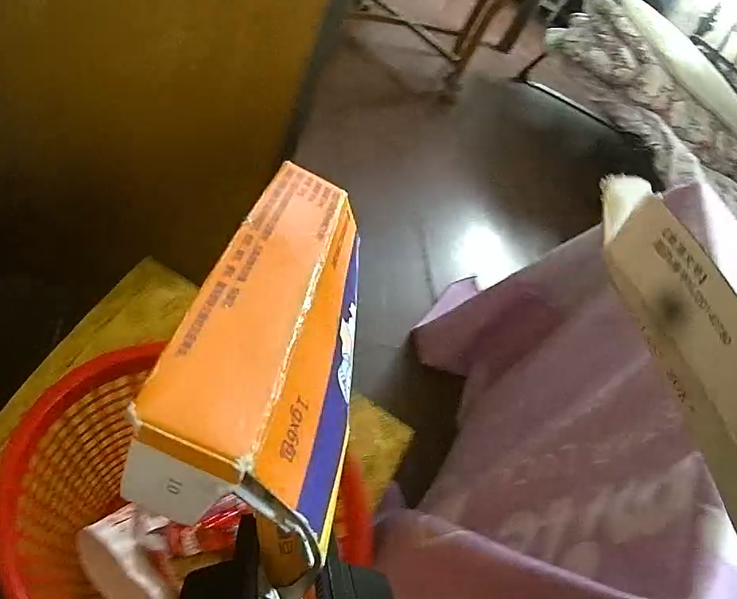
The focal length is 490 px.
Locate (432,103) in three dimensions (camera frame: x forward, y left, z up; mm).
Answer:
(1343, -200, 576)

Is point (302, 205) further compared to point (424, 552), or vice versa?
point (424, 552)

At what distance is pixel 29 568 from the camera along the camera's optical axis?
7.34 inches

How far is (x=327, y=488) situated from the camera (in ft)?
0.287

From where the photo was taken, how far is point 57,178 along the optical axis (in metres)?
0.468

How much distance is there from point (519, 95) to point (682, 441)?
1.747 m

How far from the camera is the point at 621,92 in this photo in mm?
1291

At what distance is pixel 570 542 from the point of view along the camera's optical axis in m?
0.252

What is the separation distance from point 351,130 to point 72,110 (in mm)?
770

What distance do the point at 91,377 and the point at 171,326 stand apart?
0.234 meters

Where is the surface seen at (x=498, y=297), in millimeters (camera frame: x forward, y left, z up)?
(682, -184, 7)

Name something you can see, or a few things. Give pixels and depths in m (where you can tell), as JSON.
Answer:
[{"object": "wooden panel", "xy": [95, 9], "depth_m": 0.326}, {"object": "red mesh basket", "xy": [48, 471]}, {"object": "white box", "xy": [715, 375]}, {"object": "purple foam slab", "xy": [588, 439], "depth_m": 0.317}, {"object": "yellow mat", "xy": [119, 312], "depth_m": 0.464}, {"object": "orange medicine box", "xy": [254, 352], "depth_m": 0.086}]

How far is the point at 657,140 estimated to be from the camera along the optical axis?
1.181 metres

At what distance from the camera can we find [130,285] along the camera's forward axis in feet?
1.601

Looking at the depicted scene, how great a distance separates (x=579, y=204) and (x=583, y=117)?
0.777m

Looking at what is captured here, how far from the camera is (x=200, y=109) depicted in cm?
44.2

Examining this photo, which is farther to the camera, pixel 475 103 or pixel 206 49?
pixel 475 103

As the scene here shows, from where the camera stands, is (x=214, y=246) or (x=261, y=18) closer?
(x=261, y=18)
